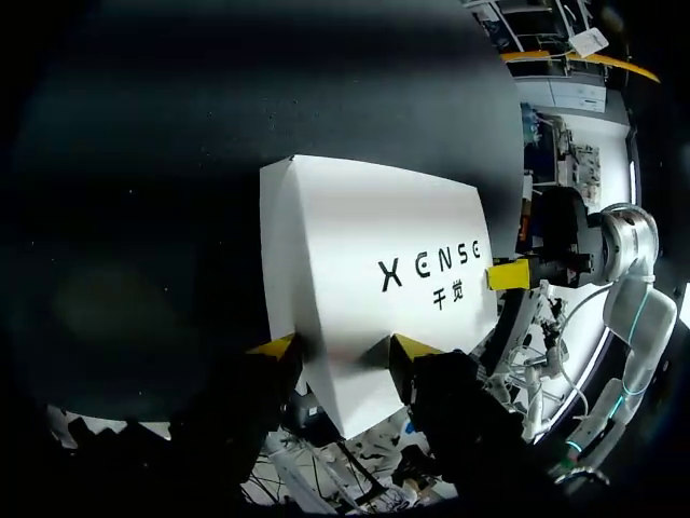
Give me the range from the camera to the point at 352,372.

Looks like 0.092 m.

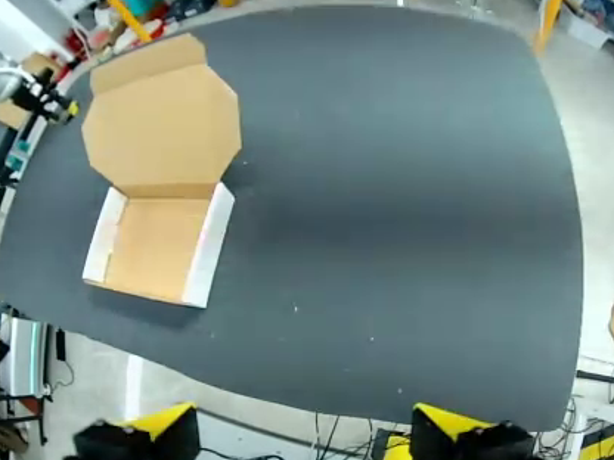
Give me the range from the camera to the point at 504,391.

Looks like 0.250 m.

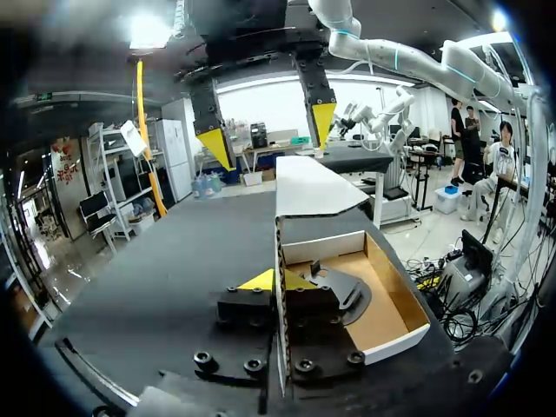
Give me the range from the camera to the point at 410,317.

Looks like 0.126 m.

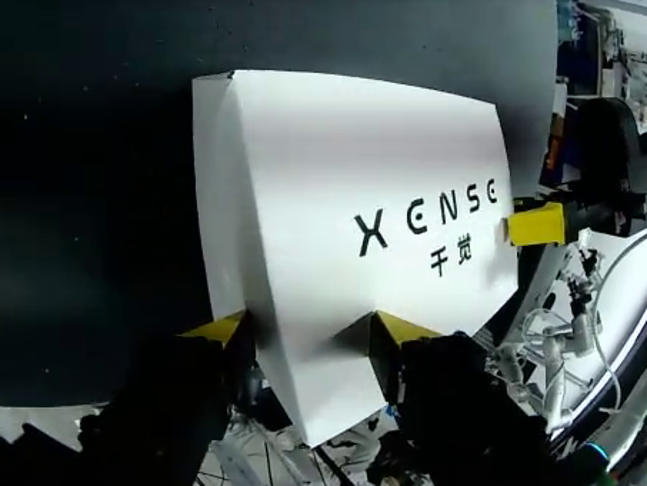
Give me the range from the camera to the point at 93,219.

Looks like 0.109 m.

